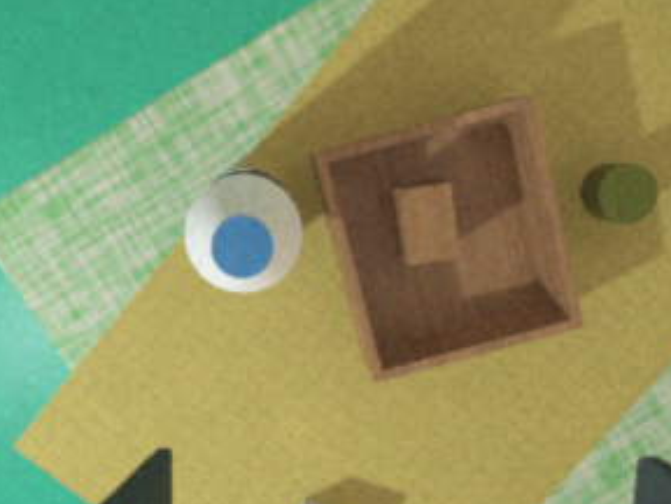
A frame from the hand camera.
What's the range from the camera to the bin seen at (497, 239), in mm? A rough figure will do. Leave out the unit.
579
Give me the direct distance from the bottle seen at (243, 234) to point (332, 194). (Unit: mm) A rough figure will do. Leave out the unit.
142
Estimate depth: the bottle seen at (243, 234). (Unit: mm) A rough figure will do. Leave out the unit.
379
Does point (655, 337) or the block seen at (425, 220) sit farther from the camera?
point (655, 337)
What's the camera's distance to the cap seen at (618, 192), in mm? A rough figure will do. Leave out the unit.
554
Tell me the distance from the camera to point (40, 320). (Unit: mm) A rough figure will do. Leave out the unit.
558
